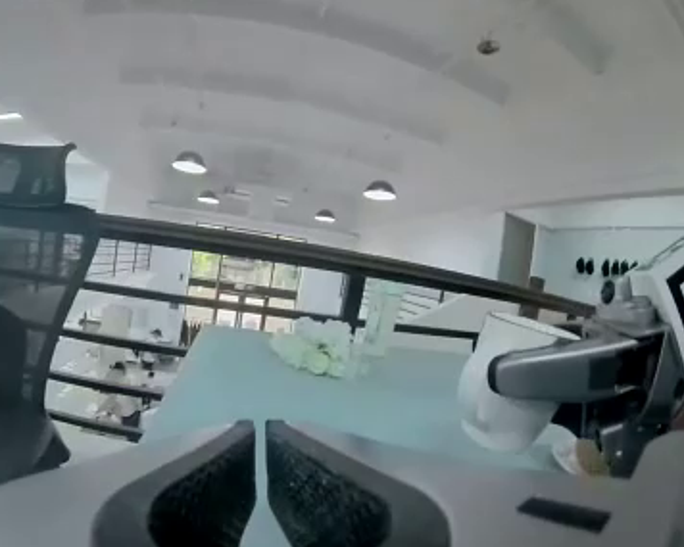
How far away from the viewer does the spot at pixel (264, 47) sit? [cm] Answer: Depth: 308.3 centimetres.
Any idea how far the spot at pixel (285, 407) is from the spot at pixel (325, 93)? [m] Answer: approx 4.637 metres
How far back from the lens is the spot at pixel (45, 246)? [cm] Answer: It's 37.2 centimetres away.
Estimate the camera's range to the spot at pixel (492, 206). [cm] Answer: It's about 418.4 centimetres away.
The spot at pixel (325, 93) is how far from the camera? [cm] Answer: Close to 400.3 centimetres.
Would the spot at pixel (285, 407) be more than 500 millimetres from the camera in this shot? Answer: No
